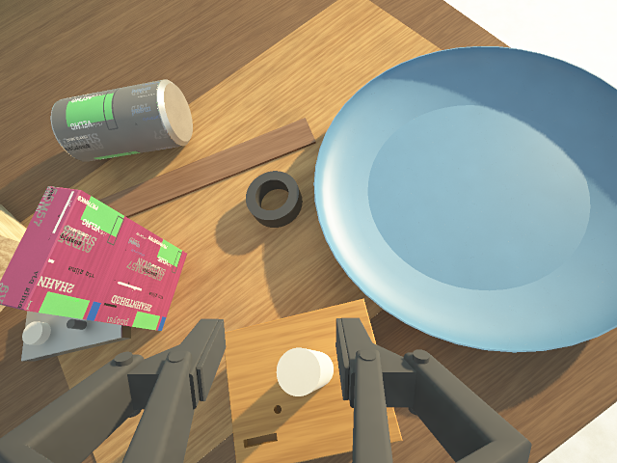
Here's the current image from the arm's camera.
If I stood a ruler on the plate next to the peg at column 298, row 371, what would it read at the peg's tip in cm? 6
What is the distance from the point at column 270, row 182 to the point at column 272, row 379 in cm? 18
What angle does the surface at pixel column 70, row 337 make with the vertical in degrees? 90
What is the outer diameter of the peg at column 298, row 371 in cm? 2
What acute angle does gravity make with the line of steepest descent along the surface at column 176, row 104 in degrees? 0
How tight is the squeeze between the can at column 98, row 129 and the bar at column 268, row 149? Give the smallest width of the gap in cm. 2
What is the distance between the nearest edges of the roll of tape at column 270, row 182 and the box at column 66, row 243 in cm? 7
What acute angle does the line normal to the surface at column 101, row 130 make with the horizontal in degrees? 39
